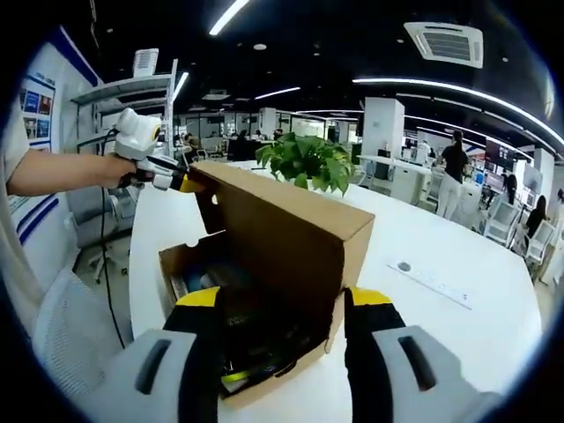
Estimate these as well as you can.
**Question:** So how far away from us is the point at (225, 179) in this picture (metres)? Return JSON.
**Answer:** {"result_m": 0.187}

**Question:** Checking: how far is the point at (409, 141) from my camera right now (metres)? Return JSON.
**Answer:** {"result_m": 5.030}

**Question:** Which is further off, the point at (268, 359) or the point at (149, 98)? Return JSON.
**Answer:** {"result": "point at (149, 98)"}

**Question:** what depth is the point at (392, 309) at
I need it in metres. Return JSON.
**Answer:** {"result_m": 0.070}

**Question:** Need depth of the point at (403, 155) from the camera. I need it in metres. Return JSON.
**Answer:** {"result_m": 4.670}

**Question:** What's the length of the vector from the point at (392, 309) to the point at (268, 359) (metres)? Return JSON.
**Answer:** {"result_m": 0.181}

